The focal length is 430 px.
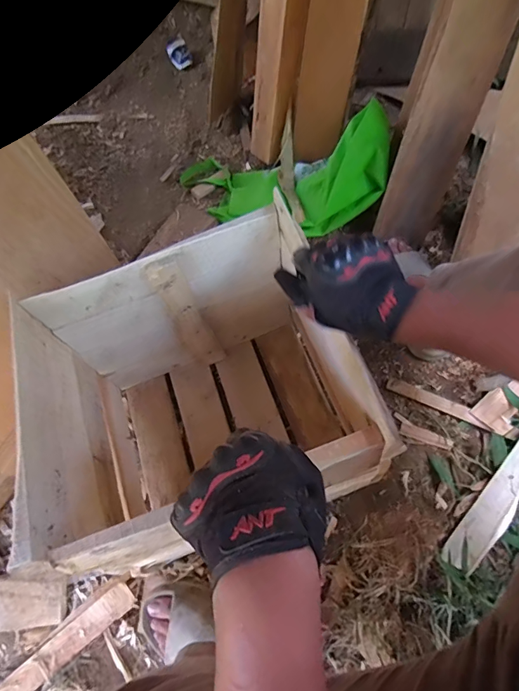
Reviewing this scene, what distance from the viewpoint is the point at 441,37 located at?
754 mm

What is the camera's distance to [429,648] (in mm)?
639

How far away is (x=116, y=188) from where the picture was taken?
4.028 ft

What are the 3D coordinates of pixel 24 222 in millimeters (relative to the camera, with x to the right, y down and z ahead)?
(-353, -184, 643)

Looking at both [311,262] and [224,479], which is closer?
[224,479]

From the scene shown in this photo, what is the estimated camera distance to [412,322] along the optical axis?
428mm

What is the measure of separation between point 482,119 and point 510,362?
0.935 meters

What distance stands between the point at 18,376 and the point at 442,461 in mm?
713

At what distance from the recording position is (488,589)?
26.19 inches

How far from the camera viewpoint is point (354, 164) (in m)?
0.933

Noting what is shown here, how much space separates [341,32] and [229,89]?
499mm

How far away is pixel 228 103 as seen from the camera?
1335 mm

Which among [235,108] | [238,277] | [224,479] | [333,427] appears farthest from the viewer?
[235,108]

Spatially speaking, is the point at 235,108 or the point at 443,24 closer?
the point at 443,24

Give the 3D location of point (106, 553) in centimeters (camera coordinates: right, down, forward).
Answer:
(-16.6, 22.6, 46.7)

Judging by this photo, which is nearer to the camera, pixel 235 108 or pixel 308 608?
pixel 308 608

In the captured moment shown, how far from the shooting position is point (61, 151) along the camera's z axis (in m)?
1.358

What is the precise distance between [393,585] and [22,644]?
661 millimetres

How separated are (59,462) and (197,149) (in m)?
1.039

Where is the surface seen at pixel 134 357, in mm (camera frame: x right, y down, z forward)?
(-249, 23, 858)

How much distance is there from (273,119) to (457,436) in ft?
2.832

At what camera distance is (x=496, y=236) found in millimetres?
810

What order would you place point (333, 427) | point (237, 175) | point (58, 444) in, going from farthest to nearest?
point (237, 175), point (333, 427), point (58, 444)
